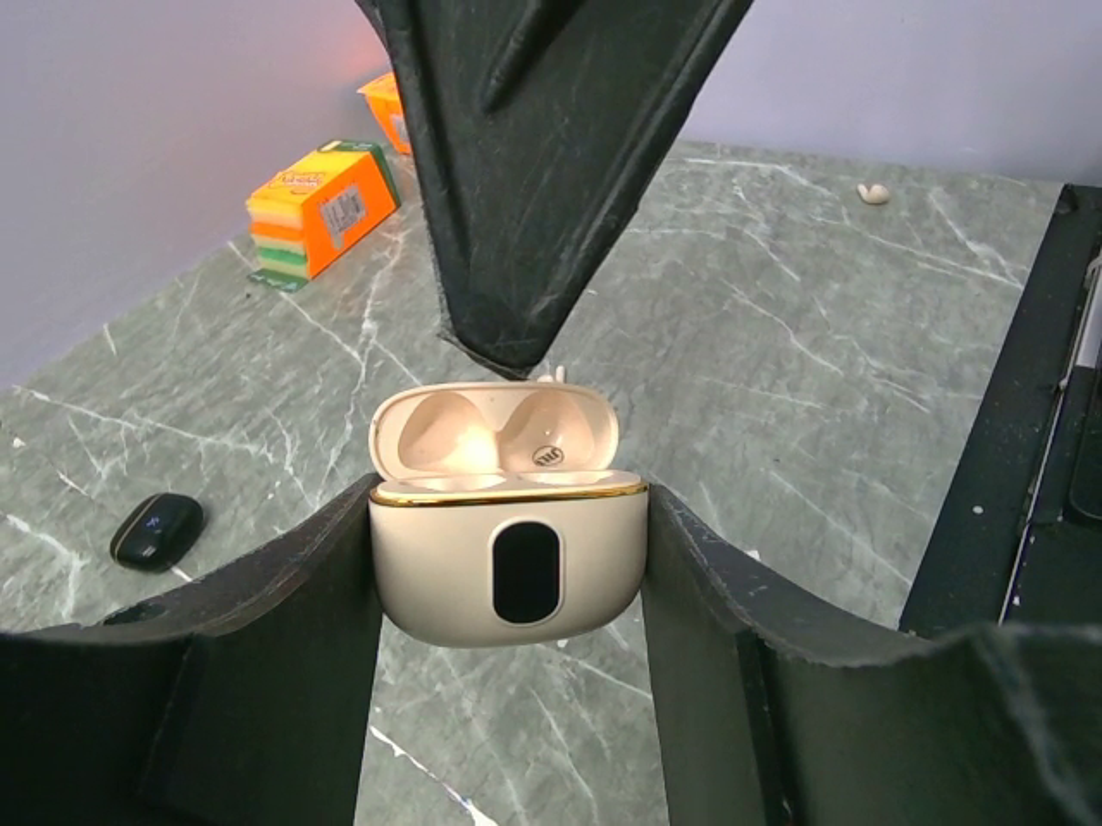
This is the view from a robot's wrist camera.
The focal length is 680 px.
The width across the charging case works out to two inches.
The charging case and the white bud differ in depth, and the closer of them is the charging case.
